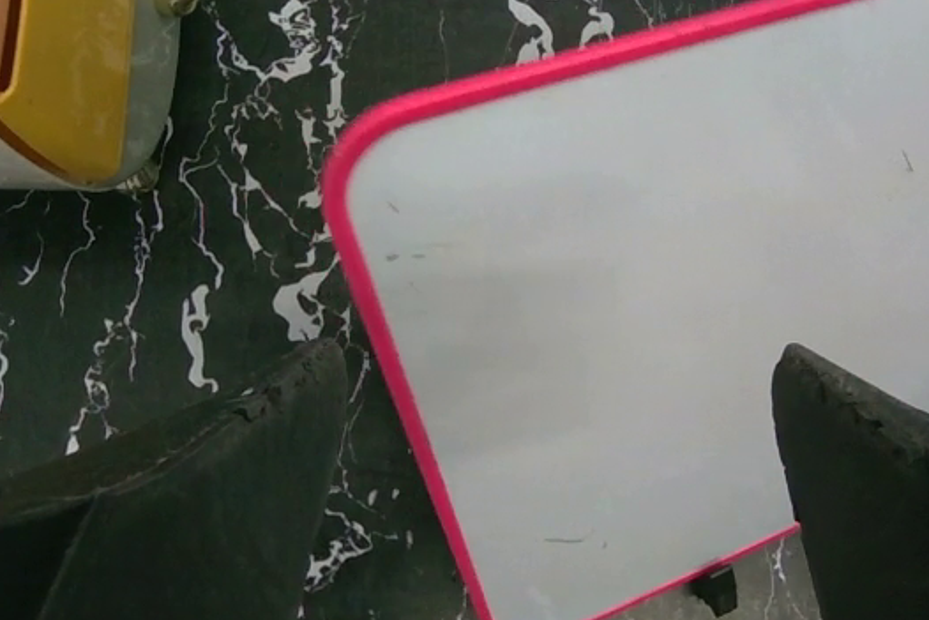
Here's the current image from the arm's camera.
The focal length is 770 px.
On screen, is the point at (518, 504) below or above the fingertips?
Below.
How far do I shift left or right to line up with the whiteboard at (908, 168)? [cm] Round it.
Right 12 cm.
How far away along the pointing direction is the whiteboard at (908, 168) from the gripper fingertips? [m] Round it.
About 0.11 m.
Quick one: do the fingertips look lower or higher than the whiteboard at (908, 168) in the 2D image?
Lower.
